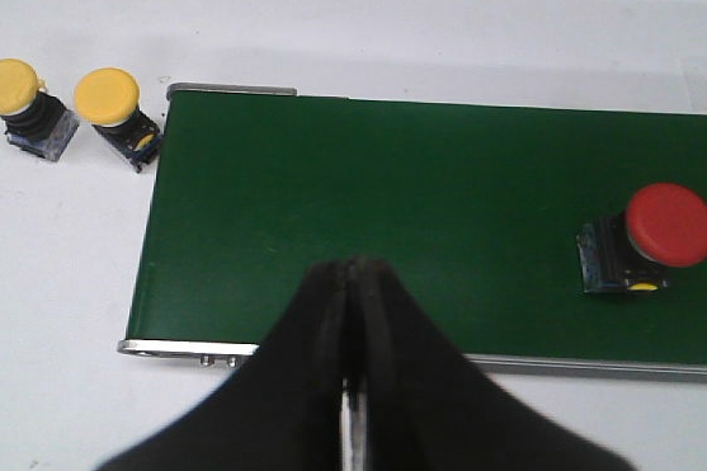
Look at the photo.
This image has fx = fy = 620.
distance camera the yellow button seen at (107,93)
0.371m
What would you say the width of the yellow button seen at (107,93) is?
0.036m
